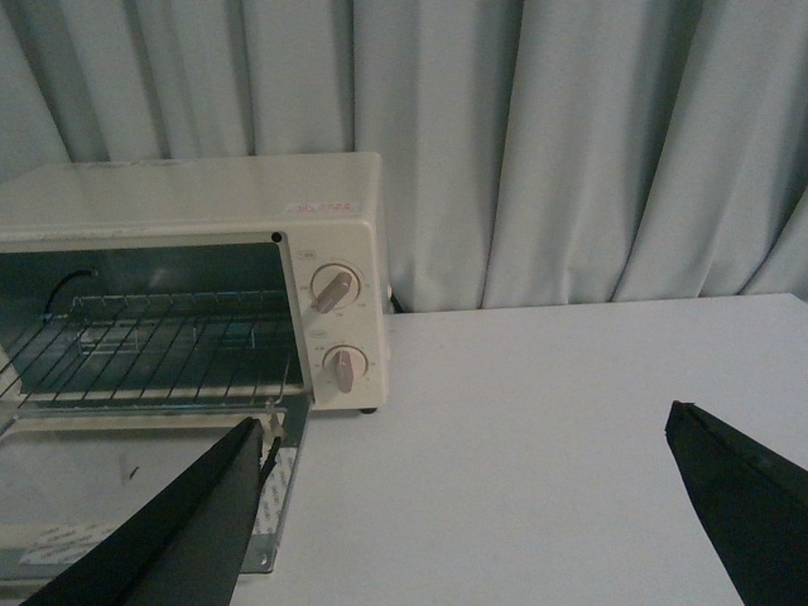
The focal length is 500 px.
Operator: In this wrist-cam shot, is the oven located at x=188, y=227 on the left or the right side of the fingers?
1) right
2) left
Robot: 2
